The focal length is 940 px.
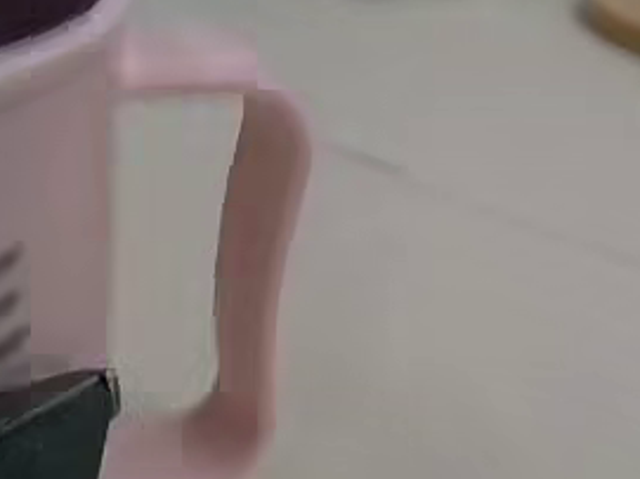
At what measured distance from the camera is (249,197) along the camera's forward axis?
0.482ft

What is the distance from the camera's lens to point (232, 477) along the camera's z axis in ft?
0.521

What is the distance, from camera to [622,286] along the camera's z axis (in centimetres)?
26.2

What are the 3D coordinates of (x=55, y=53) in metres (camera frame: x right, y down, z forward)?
(-0.025, -0.017, 0.093)

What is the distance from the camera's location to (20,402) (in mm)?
89

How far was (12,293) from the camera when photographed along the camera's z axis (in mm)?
98

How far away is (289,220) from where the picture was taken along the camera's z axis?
0.148 meters

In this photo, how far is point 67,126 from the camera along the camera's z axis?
9.7 cm

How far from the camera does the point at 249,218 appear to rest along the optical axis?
0.148 metres

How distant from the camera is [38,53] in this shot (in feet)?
0.304

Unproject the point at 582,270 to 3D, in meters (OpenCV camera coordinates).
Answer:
(0.076, 0.009, 0.266)
